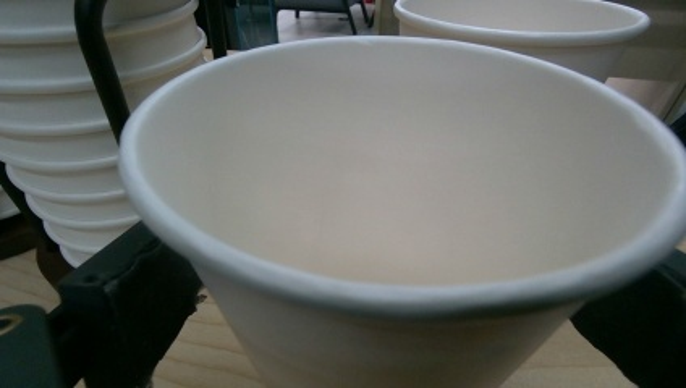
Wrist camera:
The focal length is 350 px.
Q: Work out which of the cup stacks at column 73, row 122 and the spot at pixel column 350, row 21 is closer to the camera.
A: the cup stacks at column 73, row 122
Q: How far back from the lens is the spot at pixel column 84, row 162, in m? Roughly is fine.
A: 0.12 metres
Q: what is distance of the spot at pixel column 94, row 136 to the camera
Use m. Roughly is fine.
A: 0.11 metres
